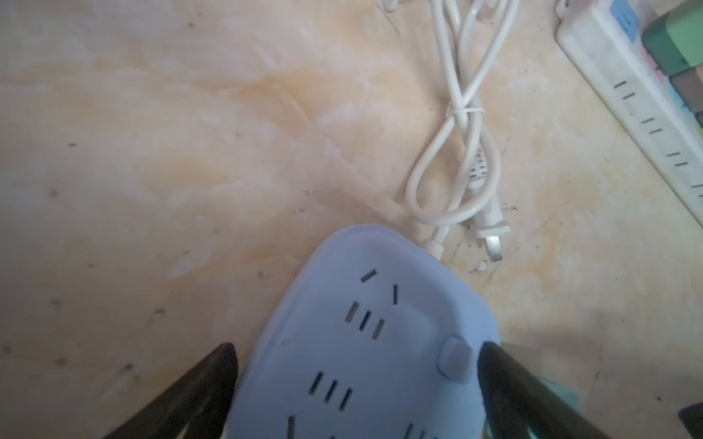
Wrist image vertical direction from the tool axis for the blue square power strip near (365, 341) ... up
